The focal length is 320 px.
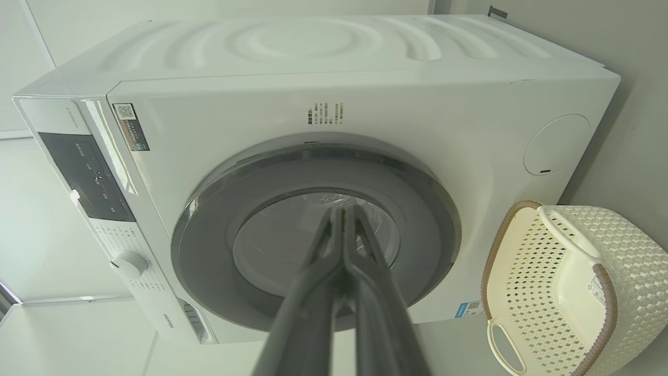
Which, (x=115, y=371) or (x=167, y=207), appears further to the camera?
(x=115, y=371)

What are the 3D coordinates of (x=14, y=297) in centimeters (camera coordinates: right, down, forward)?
(-135.0, 46.5, 139.3)

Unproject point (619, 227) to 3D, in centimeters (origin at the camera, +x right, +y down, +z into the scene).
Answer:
(34.1, 4.8, 37.2)

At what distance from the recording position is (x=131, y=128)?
356mm

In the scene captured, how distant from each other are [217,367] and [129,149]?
3.999ft

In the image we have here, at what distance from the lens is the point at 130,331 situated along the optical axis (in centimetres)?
136.8

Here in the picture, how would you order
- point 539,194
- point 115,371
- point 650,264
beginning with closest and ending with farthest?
point 650,264
point 539,194
point 115,371

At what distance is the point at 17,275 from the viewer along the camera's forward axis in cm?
131.9

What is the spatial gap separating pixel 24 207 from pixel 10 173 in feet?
0.478

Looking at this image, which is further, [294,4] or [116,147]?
[294,4]

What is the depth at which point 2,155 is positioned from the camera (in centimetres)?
102.1

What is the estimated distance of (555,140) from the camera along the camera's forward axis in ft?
1.338

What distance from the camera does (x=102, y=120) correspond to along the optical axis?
1.137ft

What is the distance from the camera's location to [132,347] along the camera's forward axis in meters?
1.319

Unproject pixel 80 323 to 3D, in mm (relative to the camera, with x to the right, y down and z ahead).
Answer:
(-1040, 555, 1370)

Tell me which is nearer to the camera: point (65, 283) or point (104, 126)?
point (104, 126)

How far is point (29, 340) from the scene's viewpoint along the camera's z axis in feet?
4.241

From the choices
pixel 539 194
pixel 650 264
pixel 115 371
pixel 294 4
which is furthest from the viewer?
pixel 115 371

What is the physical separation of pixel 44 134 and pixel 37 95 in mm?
44

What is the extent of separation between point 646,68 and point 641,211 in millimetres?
173

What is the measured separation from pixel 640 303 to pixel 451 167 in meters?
0.247

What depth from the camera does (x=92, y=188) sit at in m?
0.407

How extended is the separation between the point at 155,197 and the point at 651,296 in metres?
0.585
